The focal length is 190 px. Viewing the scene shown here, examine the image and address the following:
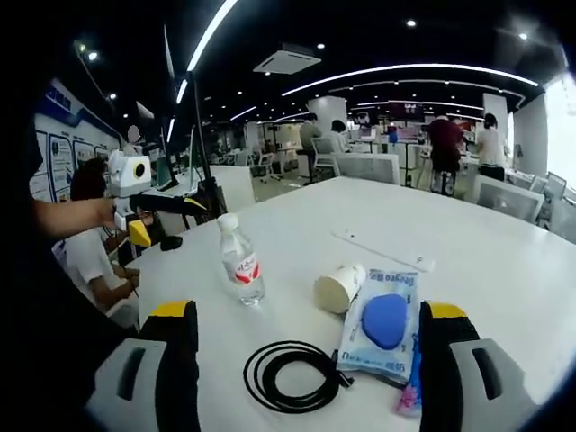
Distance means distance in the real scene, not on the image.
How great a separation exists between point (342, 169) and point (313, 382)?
3.945 feet

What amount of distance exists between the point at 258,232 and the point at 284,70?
12.825ft

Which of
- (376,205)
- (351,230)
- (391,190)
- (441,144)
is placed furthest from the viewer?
(441,144)

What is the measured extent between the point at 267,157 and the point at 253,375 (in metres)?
5.061

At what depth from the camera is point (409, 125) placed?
9.193ft

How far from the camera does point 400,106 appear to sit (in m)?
2.507

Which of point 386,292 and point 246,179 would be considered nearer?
point 386,292

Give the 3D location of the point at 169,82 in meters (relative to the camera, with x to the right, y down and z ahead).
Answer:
(-0.596, -0.607, 0.511)

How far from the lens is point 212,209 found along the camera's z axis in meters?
0.876

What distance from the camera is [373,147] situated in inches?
133.04

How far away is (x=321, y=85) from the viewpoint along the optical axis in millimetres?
4619

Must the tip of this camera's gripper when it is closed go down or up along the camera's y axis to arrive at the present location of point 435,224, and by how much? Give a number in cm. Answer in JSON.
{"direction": "up", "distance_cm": 3.8}

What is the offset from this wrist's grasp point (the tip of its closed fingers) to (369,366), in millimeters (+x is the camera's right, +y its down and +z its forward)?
(73, 136, 53)

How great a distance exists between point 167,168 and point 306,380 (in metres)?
1.706

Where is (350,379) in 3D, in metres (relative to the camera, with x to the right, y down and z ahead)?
(0.062, 0.215, 0.183)

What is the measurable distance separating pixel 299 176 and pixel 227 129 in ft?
9.742

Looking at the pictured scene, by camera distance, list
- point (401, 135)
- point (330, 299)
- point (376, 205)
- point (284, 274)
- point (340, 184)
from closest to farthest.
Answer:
point (330, 299) < point (284, 274) < point (376, 205) < point (340, 184) < point (401, 135)

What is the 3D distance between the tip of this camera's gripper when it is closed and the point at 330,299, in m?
0.196

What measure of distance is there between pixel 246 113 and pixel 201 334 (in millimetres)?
6392

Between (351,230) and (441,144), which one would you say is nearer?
(351,230)

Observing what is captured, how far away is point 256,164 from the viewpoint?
16.111ft

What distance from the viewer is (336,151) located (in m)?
2.920

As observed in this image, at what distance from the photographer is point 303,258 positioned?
1.529 ft

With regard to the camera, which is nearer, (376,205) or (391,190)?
(376,205)

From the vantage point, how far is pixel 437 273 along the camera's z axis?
345mm

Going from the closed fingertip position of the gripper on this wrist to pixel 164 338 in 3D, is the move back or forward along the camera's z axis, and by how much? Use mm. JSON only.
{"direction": "back", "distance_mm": 70}

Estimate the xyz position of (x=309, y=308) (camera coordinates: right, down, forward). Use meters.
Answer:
(0.009, 0.164, 0.324)
